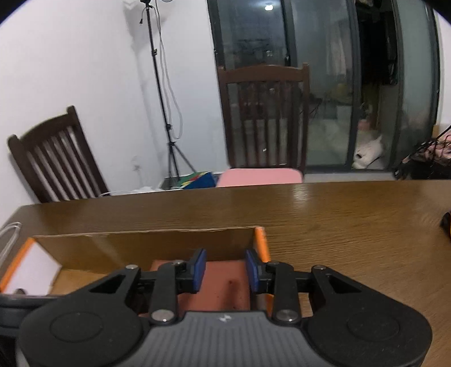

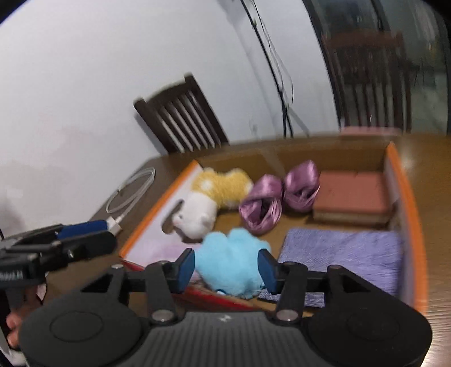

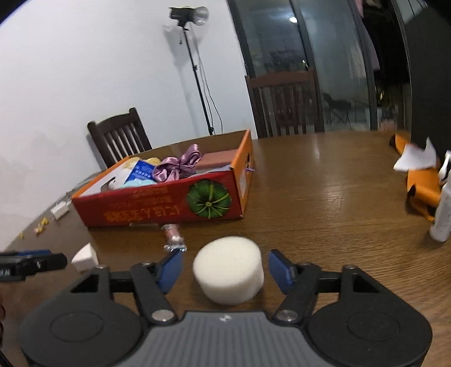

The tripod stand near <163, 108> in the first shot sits one hundred thirty-eight centimetres from the camera.
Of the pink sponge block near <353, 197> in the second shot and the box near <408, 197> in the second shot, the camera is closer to the box.
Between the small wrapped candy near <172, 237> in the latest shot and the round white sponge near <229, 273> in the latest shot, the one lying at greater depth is the small wrapped candy.
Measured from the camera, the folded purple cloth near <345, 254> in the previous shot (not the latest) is seventeen centimetres away.
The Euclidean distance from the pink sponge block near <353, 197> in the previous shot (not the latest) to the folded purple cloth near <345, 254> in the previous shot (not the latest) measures nine centimetres.
